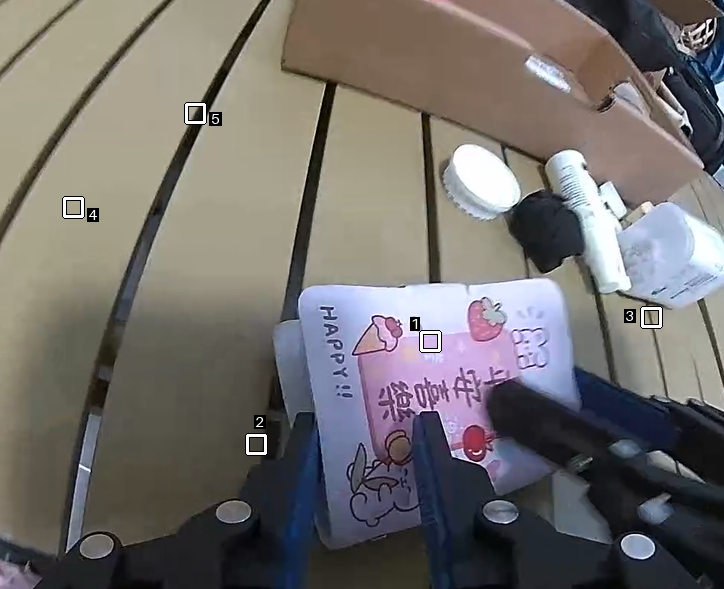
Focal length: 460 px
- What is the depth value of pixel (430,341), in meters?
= 0.137
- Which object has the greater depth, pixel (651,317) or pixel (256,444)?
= pixel (651,317)
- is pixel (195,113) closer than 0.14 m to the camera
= No.
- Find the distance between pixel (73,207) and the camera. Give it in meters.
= 0.146
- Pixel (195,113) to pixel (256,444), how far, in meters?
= 0.149
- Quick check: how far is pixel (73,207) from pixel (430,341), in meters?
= 0.139
